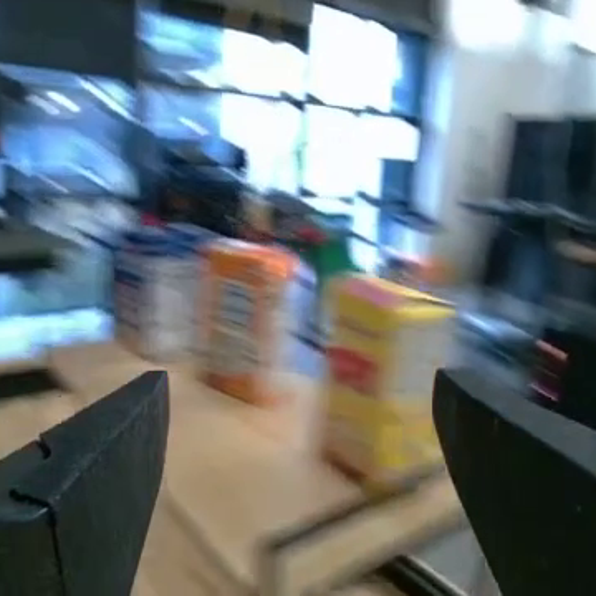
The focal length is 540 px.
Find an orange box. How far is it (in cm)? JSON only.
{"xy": [249, 278], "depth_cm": 43.6}
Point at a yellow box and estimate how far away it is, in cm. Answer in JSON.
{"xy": [391, 330], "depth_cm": 30.2}
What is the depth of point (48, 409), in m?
0.745
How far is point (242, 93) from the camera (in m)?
3.316
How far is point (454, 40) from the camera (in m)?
3.638
